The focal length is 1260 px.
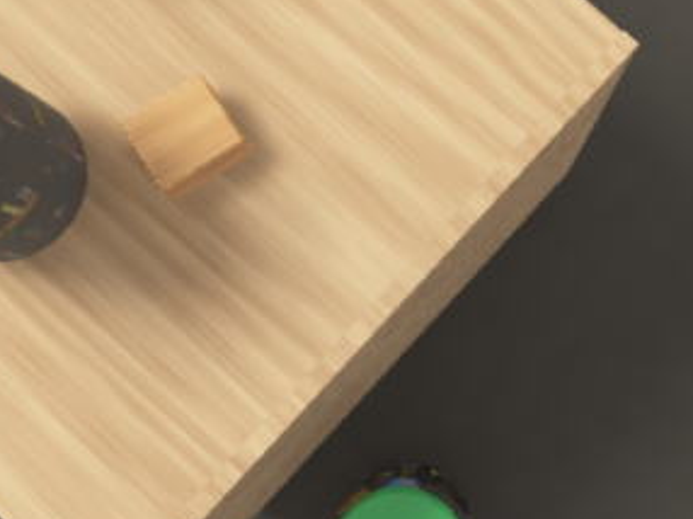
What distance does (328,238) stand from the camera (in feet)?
1.533

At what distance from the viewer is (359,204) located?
46.7cm

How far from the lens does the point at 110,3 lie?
48.2cm

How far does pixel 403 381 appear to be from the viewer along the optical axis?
77.6 cm

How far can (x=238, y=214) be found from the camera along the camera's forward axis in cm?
47.1

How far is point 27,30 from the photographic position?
484 mm

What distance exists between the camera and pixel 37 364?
47.3cm

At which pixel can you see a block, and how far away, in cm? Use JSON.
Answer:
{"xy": [185, 137], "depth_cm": 45.0}
